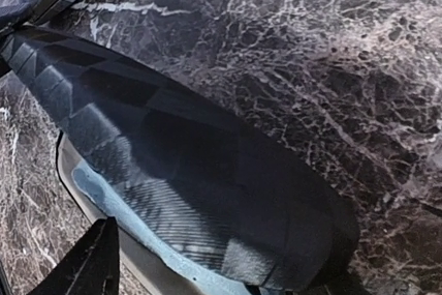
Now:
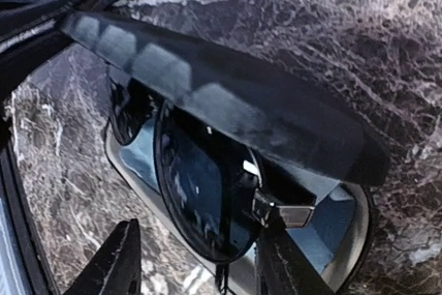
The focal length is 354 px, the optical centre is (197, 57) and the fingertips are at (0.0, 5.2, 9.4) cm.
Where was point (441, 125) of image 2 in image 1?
[416, 174]
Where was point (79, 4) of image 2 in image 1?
[22, 23]
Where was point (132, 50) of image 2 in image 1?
[69, 106]
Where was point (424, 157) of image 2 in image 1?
[396, 207]
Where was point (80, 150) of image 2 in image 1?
[35, 161]
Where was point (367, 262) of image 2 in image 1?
out of view
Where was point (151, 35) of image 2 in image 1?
[91, 91]
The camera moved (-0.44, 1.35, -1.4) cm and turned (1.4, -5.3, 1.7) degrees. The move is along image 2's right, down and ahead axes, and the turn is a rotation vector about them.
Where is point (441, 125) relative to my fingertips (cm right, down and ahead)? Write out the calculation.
Match in image 1: (416, 174)
Lens distortion: too large to triangulate
Estimated depth ≈ 9.9 cm
Right of the camera ≈ 8.3 cm
Down from the camera ≈ 2.3 cm
Offset = (right, down, depth) - fingertips = (8.3, 2.3, 9.9) - (0.0, 5.2, 9.4) = (8.3, -2.9, 0.5) cm
Is that point where the fingertips would close? no
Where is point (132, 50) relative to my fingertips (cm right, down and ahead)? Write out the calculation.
Match in image 1: (69, 106)
Lens distortion: small
Without the rotation = (69, 106) rotated by (-1.4, 5.3, -1.7) degrees = (106, 117)
Disparity in y = 117 - 50 = 67 px
Pixels from centre = 117 - 57 = 60 px
Depth = (focal length · move down - pixels from centre · move ahead) / disparity = (354 · 1.35 - 60 · (-1.4)) / 67 = (477.9 - (-84)) / 67 = 561.9 / 67 = 8.4 cm
Right of the camera = (x - centre x) · depth / focal length = (132 - 197) · 8.4 / 354 = -1.5 cm
Down from the camera = (y - centre y) · depth / focal length = (50 - 57) · 8.4 / 354 = -0.2 cm
Offset = (right, down, depth) - fingertips = (-1.5, -0.2, 8.4) - (0.0, 5.2, 9.4) = (-1.5, -5.4, -1.0) cm
Is that point where the fingertips would close? no
